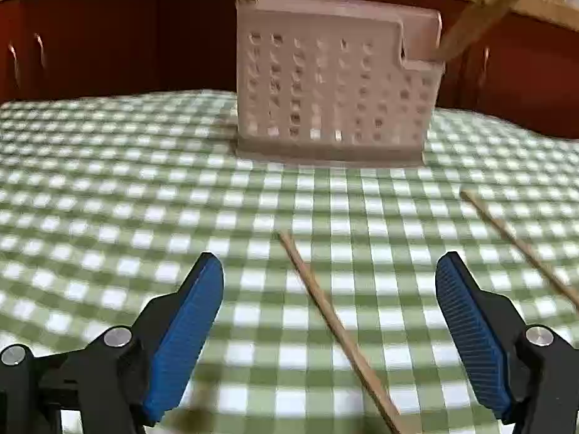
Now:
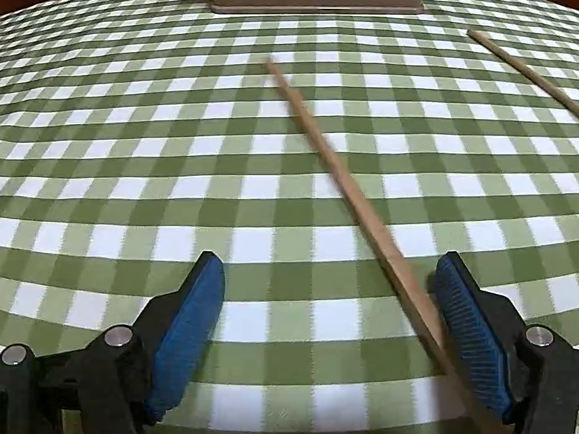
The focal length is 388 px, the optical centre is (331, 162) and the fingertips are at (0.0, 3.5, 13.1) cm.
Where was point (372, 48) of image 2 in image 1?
[377, 216]
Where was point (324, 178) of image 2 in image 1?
[337, 351]
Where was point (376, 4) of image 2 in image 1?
[381, 159]
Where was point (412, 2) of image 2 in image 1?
[413, 158]
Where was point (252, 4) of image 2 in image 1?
[272, 154]
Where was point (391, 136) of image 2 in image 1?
[391, 311]
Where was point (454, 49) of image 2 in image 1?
[447, 214]
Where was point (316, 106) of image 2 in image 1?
[332, 280]
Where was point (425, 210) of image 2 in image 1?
[413, 375]
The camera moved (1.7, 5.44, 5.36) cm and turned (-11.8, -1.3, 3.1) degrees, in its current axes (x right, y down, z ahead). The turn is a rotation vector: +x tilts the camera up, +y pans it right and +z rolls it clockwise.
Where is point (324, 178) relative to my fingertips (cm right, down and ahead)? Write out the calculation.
Match in image 1: (337, 351)
Lens distortion: too large to triangulate
Depth by eye ≈ 16.0 cm
Right of the camera = (x - centre x) * depth / focal length = (324 - 331) * 16.0 / 388 = -0.3 cm
Down from the camera = (y - centre y) * depth / focal length = (178 - 162) * 16.0 / 388 = 0.7 cm
From the fingertips = (right, down, depth) - fingertips = (-0.3, 0.7, 16.0) - (0.0, 3.5, 13.1) = (-0.3, -2.8, 2.9) cm
Between the fingers? no
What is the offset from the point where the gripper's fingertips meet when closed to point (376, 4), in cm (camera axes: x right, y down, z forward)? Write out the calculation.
Match in image 1: (381, 159)
Lens distortion: too large to triangulate
Depth by eye ≈ 30.6 cm
Right of the camera ≈ 3.8 cm
Down from the camera ≈ -13.3 cm
From the fingertips = (right, down, depth) - fingertips = (3.8, -13.3, 30.6) - (0.0, 3.5, 13.1) = (3.8, -16.8, 17.5) cm
Between the fingers? no
